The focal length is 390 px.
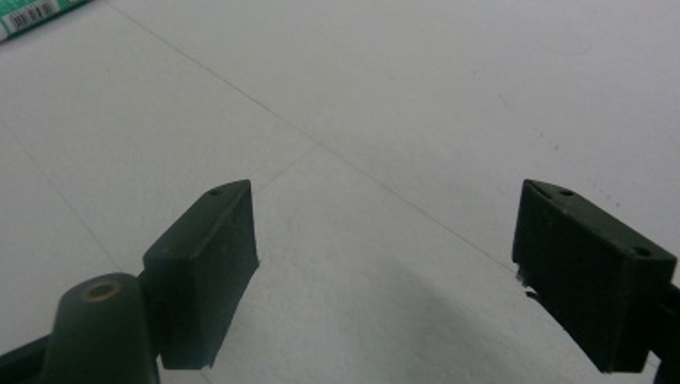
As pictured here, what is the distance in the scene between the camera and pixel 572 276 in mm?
77

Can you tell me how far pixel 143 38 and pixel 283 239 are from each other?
0.172 m

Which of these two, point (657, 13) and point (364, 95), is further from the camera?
point (657, 13)

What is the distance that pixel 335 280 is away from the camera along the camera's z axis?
13.7 centimetres

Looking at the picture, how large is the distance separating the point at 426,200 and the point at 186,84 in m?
0.140

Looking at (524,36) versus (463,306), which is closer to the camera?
(463,306)

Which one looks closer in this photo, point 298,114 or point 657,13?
point 298,114

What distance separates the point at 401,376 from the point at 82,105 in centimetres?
19.5

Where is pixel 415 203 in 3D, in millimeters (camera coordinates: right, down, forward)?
(31, 5, 158)

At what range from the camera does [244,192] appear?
0.305ft

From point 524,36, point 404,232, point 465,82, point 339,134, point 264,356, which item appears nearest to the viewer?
point 264,356

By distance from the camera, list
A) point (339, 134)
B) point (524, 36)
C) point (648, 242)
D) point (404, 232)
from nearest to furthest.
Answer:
1. point (648, 242)
2. point (404, 232)
3. point (339, 134)
4. point (524, 36)

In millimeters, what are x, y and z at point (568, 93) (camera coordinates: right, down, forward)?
(123, -53, 202)

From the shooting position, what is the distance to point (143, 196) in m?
0.160

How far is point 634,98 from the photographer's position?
0.655 feet

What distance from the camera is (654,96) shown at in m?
0.200

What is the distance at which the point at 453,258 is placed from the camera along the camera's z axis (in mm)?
142

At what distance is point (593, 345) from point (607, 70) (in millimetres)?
203

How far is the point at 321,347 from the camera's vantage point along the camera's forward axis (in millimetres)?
123

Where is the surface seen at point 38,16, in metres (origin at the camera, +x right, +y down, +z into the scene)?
(-0.183, -0.107, 0.235)

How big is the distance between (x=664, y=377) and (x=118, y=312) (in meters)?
0.089

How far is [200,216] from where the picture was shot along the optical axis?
0.264ft

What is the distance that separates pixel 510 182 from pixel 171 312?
143mm
